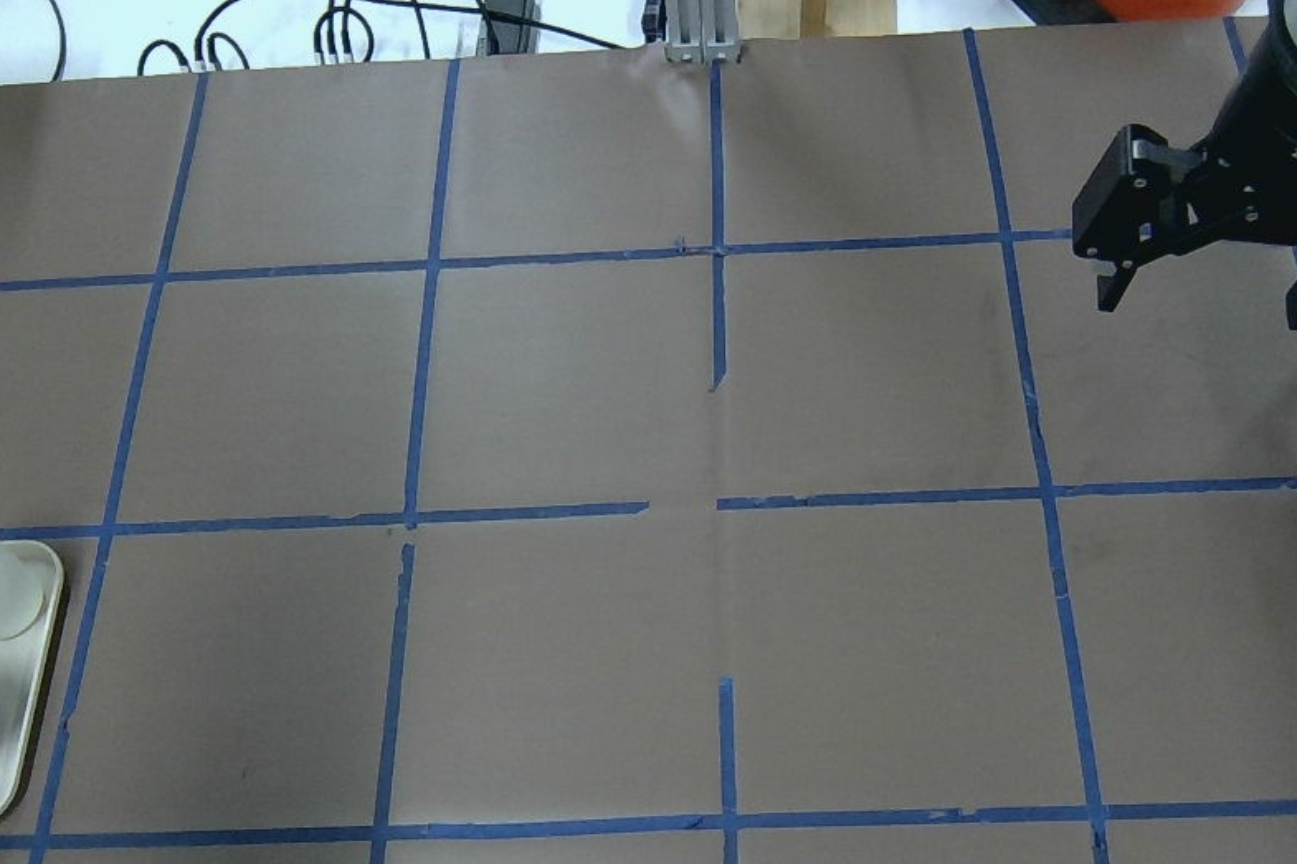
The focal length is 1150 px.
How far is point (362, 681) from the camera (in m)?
0.840
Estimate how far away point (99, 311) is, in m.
0.994
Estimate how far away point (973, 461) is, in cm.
88.8
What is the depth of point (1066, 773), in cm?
78.7
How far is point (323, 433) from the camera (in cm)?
93.6
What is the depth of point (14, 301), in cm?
100.1
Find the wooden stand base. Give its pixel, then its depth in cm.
(813, 0), 113.9 cm
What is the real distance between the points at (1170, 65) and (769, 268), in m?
0.420
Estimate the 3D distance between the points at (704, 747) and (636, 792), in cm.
5.6
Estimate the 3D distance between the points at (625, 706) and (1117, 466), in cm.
41.3
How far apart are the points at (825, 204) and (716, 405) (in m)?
0.218
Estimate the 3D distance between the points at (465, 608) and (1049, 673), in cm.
42.7
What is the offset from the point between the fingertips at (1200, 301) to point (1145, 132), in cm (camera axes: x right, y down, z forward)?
-6.1, -5.3, -8.8
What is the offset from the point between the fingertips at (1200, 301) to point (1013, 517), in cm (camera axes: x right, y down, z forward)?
-1.0, 10.5, 29.8
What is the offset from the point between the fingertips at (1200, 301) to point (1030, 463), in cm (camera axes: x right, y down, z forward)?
0.7, 6.4, 31.4
